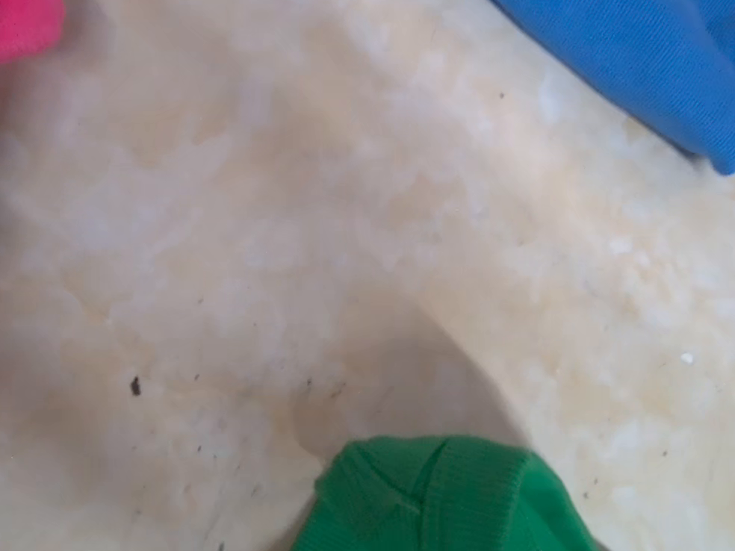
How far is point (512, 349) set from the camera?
20.3 centimetres

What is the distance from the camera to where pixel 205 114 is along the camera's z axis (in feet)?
0.62

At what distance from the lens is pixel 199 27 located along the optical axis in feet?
0.65

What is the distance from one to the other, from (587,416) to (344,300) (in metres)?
0.11

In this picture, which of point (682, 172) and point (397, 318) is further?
point (682, 172)

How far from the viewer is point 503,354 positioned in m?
0.20

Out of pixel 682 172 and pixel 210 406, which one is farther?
pixel 682 172

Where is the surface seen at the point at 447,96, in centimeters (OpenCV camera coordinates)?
(3.6, -7.3, 22.7)

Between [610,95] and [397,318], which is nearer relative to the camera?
[397,318]

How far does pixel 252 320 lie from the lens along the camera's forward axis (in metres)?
0.17

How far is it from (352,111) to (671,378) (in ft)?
0.59

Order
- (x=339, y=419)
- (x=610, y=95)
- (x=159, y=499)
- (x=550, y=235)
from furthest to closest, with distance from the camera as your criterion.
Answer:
1. (x=610, y=95)
2. (x=550, y=235)
3. (x=339, y=419)
4. (x=159, y=499)

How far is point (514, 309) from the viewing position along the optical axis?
0.683 ft

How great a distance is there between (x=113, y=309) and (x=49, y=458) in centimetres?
4.4

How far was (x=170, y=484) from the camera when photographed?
0.504 ft

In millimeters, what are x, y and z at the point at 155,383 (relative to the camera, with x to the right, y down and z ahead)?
(-67, 33, 160)

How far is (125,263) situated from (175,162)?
0.126ft

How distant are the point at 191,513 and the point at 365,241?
0.11m

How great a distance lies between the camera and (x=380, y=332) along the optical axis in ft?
0.62

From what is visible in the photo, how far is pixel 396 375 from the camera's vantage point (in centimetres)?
18.5

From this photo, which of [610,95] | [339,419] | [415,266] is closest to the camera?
[339,419]

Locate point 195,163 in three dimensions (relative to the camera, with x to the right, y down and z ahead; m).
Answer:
(-0.061, -0.037, 0.184)

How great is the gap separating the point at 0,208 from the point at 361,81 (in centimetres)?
13.7
